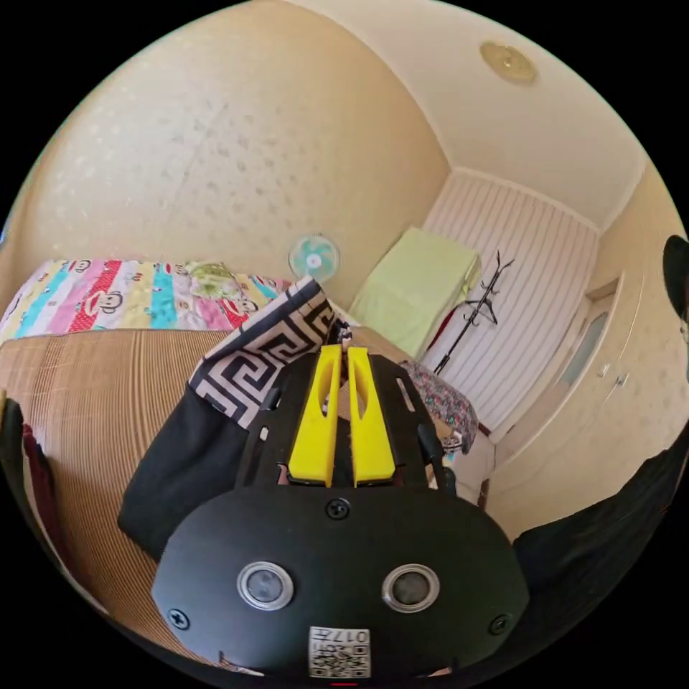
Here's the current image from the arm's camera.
[request] How far into the scene is pixel column 493, row 481, counting from the camera? Reply in plain English.
[reply] The range from the camera to pixel column 493, row 481 is 1.24 metres.
[request] i need the depth for pixel column 434, row 324
Reply in plain English.
[reply] From the viewpoint of this photo, pixel column 434, row 324 is 2.01 metres away.
[request] Estimate the distance from the camera to pixel column 470, row 223. Reply in plain English.
[reply] Along the camera's viewing axis, pixel column 470, row 223 is 1.95 metres out.
[request] Straight-line distance, pixel column 387, row 319 to pixel column 437, row 352? Reply in plain English.
[reply] The direct distance between pixel column 387, row 319 and pixel column 437, row 352 works out to 0.78 metres.
[request] What is the depth value of pixel column 437, row 352? Reply in plain English.
[reply] The camera is separated from pixel column 437, row 352 by 2.36 metres.
[request] Taking 3 metres as the threshold, is pixel column 387, row 319 beyond it from the camera?
[reply] No
[request] How far does the camera sit from pixel column 484, row 385? Reply in plain English.
[reply] Along the camera's viewing axis, pixel column 484, row 385 is 2.11 metres out.
[request] Give me the depth of pixel column 366, row 278. Reply in plain English.
[reply] Looking through the camera, pixel column 366, row 278 is about 2.31 metres away.
